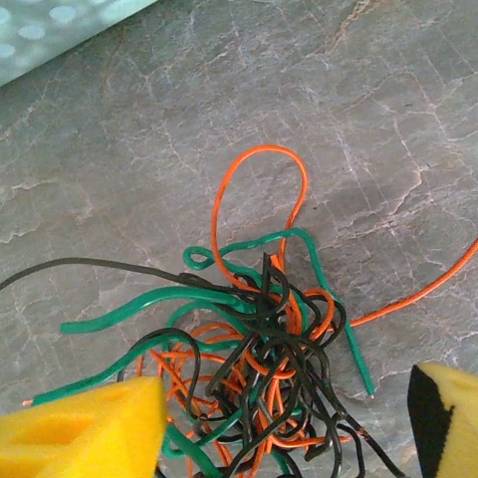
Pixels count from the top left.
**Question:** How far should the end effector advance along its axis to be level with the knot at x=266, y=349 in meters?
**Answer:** about 0.036 meters

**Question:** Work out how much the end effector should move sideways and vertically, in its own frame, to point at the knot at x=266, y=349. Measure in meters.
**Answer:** 0.007 meters to the left; 0.020 meters down

